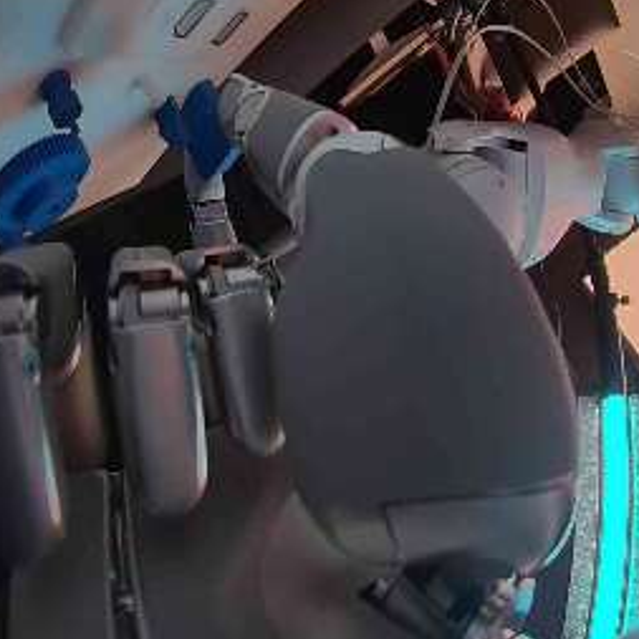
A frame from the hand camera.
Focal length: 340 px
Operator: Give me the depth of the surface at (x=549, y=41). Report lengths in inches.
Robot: 34.5
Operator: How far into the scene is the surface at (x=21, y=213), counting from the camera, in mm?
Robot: 132
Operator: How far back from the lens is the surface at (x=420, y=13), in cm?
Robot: 114.7
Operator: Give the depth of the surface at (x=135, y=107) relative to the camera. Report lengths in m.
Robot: 0.163
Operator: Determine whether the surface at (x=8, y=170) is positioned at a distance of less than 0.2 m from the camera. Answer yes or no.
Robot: yes
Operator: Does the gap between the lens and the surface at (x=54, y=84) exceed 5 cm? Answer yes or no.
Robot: yes
